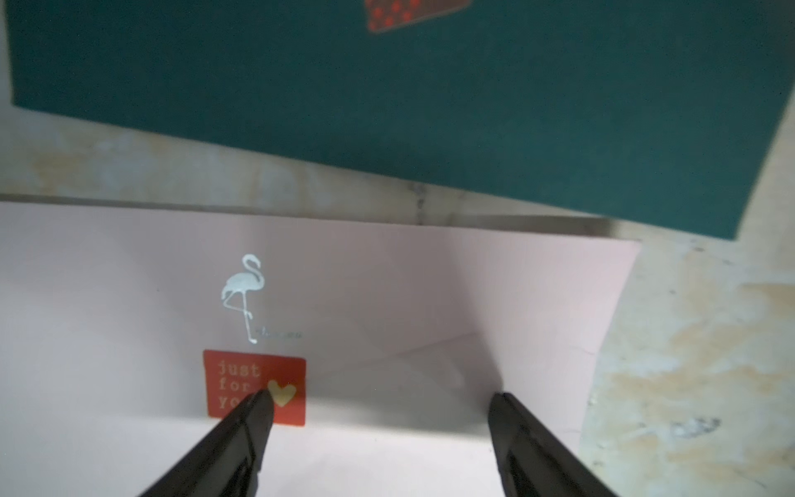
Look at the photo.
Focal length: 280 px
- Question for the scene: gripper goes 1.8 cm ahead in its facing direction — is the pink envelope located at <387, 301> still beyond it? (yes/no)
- no
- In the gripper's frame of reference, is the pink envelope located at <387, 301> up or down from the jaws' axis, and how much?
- up 3.5 cm
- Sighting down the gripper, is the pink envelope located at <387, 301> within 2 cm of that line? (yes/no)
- no
